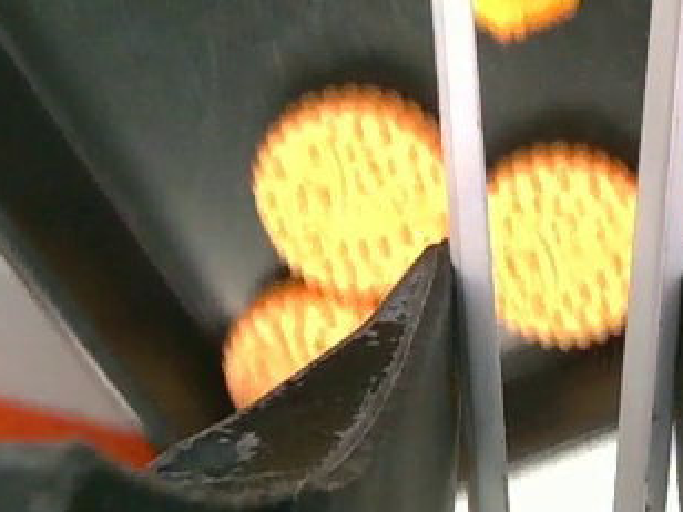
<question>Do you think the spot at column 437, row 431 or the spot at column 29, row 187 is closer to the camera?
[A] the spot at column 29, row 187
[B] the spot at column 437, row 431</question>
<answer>[B]</answer>
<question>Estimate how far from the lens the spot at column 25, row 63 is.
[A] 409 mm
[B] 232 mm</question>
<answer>[B]</answer>
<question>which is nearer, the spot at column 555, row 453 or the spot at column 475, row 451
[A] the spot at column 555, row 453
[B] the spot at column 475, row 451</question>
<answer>[B]</answer>
